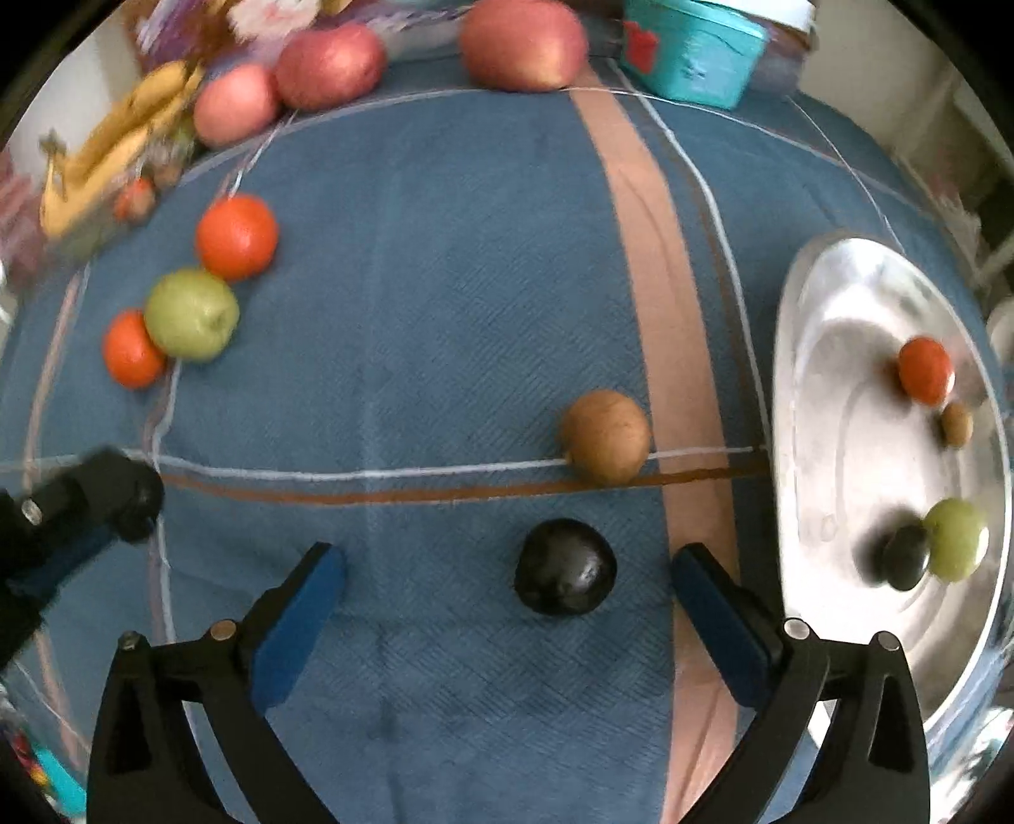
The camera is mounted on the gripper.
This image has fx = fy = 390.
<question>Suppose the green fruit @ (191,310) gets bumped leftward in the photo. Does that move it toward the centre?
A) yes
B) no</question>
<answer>B</answer>
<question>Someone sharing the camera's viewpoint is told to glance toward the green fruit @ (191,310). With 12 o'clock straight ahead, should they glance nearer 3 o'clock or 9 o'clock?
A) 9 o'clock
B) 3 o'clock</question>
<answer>A</answer>
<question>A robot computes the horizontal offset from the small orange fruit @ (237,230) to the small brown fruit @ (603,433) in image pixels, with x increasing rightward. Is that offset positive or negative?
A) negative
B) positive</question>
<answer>B</answer>
